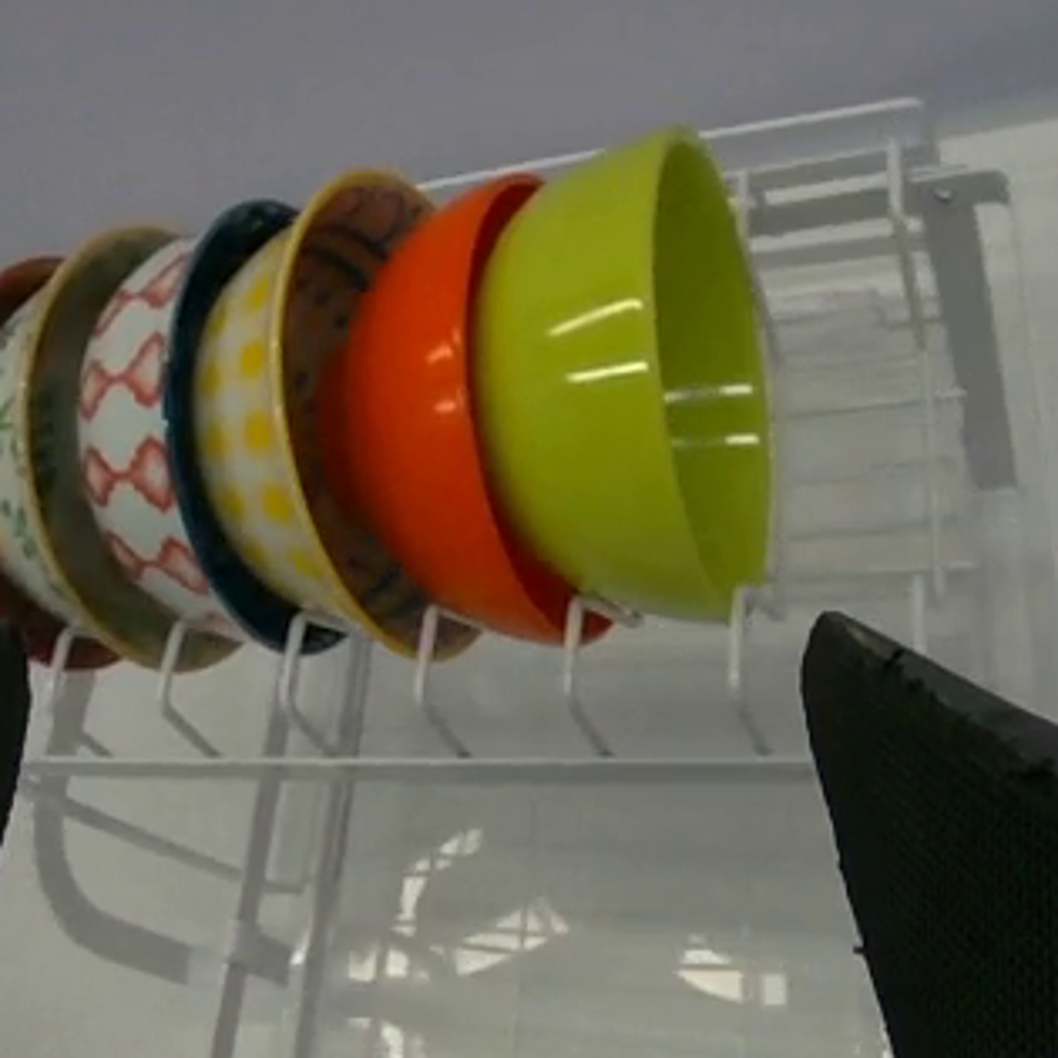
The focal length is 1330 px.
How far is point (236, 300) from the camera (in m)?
0.295
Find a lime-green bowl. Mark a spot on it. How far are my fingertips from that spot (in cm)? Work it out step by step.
Where the fingertips would meet: at (417, 607), depth ≈ 14.9 cm
Lime-green bowl: at (623, 391), depth ≈ 25.3 cm
Forward = object depth - fingertip depth = 25.3 - 14.9 = 10.4 cm
Right of the fingertips ≈ 3.8 cm
Down from the fingertips ≈ -2.9 cm
Distance = √(forward² + right² + down²) = √(10.4² + 3.8² + (-2.9)²) = 11.4 cm
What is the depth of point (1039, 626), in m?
0.509
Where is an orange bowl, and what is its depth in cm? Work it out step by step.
Location: (398, 424)
Opposite edges: (423, 224), (455, 612)
Size in pixels = √((455 - 423)² + (612 - 224)²) = 389 px
Actual size ≈ 8.6 cm
Depth = focal length · actual size / size in pixels = 1330 · 8.6 / 389 = 29.4 cm
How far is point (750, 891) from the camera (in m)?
0.510
